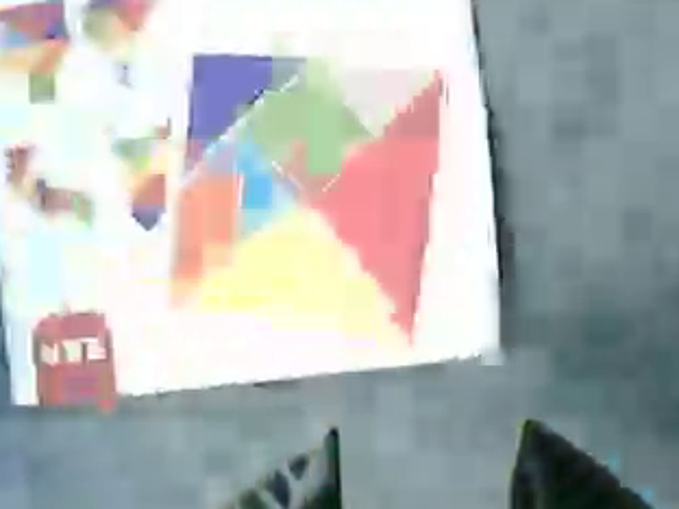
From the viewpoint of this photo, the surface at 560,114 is 0.166 m away.
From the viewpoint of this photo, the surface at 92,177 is 0.202 m away.
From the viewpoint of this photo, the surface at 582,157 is 0.164 m away.
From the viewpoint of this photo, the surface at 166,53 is 0.196 m away.
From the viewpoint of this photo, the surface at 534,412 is 0.166 m away.
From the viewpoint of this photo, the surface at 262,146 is 0.188 m away.
